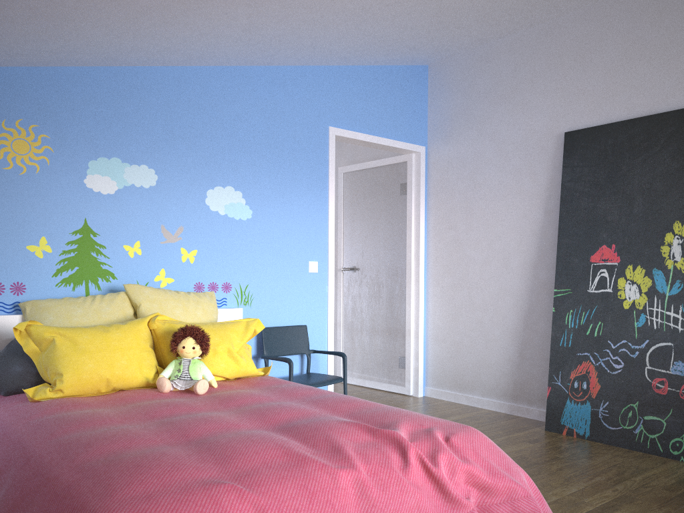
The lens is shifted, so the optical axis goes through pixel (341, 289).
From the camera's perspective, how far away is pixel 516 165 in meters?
4.37

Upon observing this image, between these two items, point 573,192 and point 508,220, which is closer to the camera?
point 573,192

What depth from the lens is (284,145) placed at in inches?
163

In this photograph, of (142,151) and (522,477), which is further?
(142,151)

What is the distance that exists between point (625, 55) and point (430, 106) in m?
1.65

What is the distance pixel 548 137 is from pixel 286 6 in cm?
218

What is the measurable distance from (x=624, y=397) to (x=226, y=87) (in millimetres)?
3149

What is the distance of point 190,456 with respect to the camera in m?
1.81

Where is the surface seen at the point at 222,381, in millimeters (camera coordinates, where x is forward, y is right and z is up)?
(3092, -623, -481)

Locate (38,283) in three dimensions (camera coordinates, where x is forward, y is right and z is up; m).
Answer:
(3.16, -1.62, 0.03)

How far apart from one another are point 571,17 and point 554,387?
250 centimetres

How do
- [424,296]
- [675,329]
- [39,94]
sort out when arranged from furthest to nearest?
[424,296] > [675,329] > [39,94]

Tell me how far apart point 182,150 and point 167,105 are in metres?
0.28

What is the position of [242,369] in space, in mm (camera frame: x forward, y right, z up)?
(3098, -523, -419)

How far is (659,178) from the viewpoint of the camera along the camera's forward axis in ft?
11.6

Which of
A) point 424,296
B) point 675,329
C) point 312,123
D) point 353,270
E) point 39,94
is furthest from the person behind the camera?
point 353,270

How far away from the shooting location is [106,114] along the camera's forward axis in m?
3.36

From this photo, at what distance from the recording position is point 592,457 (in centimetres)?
336

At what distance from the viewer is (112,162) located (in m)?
3.39

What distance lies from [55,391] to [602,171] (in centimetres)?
339

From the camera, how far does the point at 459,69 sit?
4773mm

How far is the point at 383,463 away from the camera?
6.28 ft

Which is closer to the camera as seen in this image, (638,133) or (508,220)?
(638,133)
